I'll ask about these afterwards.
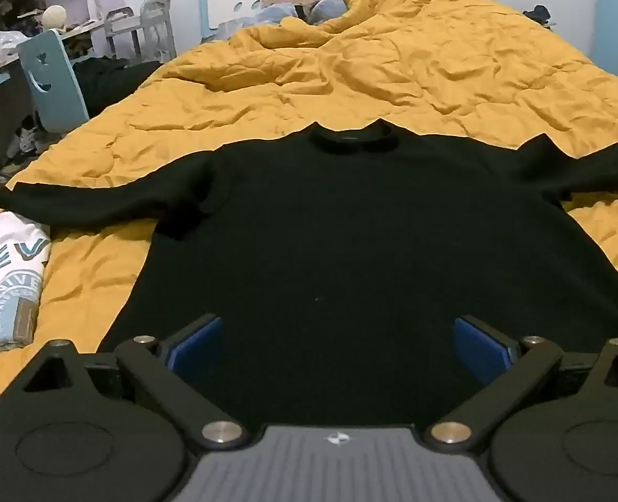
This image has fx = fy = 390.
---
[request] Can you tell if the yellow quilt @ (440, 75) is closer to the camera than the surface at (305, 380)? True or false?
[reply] false
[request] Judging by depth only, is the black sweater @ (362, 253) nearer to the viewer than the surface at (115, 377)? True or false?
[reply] false
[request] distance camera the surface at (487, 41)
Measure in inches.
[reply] 31.4
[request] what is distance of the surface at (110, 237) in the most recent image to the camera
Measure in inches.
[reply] 18.3
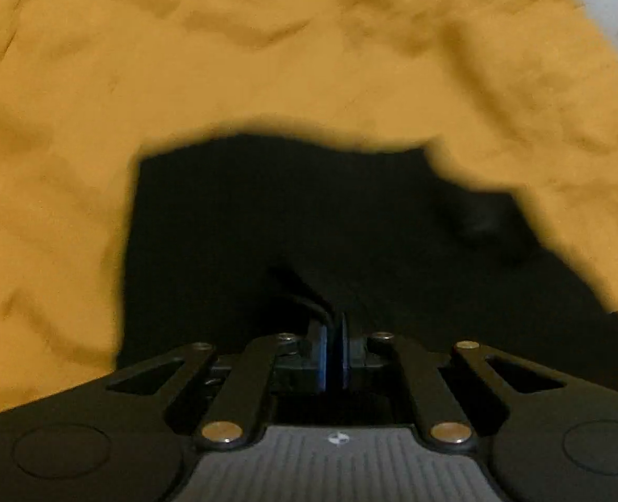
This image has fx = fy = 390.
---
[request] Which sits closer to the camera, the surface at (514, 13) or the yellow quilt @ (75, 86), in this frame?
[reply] yellow quilt @ (75, 86)
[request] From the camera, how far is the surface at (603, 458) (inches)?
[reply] 1.7
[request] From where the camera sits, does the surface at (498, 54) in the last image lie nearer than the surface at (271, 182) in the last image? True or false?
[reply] false
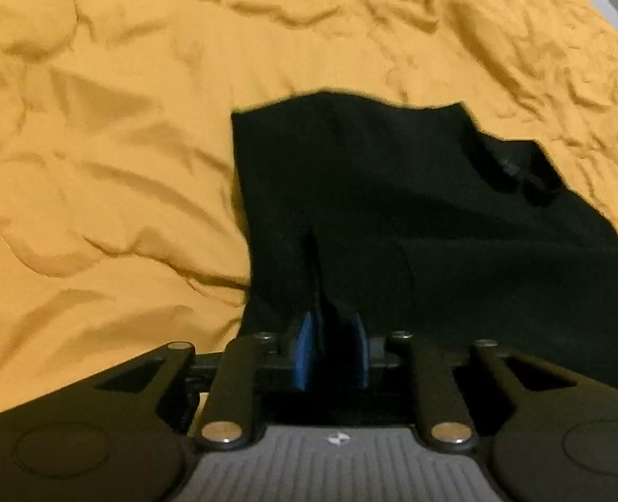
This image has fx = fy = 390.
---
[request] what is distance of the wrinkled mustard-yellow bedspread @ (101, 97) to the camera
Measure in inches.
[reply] 9.0
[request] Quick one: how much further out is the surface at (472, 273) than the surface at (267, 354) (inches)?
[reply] 5.4
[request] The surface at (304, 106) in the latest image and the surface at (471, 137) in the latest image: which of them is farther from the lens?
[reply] surface at (471, 137) in the latest image
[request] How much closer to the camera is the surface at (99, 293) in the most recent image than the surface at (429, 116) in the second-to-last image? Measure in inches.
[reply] 9.6
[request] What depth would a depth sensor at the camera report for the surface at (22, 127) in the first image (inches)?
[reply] 79.6
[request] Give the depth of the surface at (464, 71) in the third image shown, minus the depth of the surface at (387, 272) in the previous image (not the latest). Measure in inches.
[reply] 9.1
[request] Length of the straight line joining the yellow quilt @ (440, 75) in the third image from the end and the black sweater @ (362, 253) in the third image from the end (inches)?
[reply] 24.0
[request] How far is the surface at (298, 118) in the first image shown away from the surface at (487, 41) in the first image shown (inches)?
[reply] 21.1
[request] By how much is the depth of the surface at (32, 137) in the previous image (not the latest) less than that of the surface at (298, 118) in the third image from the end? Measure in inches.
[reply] 21.6
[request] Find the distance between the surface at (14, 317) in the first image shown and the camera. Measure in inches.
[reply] 12.4
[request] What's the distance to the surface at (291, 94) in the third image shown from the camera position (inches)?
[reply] 11.8
